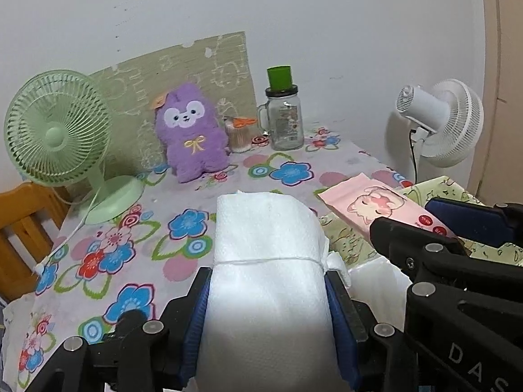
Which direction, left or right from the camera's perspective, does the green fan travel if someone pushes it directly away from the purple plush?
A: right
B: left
B
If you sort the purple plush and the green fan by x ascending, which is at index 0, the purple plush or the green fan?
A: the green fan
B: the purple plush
A
